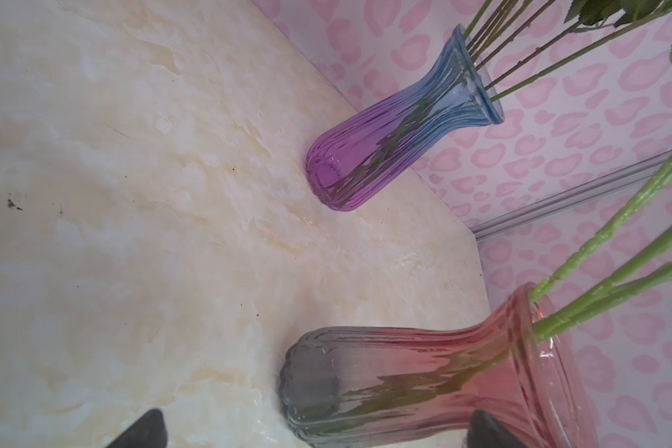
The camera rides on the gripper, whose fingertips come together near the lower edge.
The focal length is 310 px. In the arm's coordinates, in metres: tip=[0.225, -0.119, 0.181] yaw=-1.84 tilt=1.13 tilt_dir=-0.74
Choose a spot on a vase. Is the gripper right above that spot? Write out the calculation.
Vase: pixel (372, 384)
Where the gripper would land: (128, 427)
Error right in the picture ≈ 0.130 m
Error up in the picture ≈ 0.025 m
Picture right, in the arm's axes = (cos(yaw), sin(yaw)) = (cos(-1.84), sin(-1.84)) = (-0.266, -0.964)
Picture up, in the arm's axes = (-sin(yaw), cos(yaw)) = (0.964, -0.266)
Move = error right * picture right + error up * picture up = 0.130 * (-0.266, -0.964) + 0.025 * (0.964, -0.266) = (-0.010, -0.132) m
Goal = tip + move = (0.225, -0.119) + (-0.010, -0.132) = (0.215, -0.251) m
Length of the move = sqrt((-0.010)^2 + (-0.132)^2) = 0.132 m
Lined up (within 0.02 m)? 0.132 >= 0.02, so no
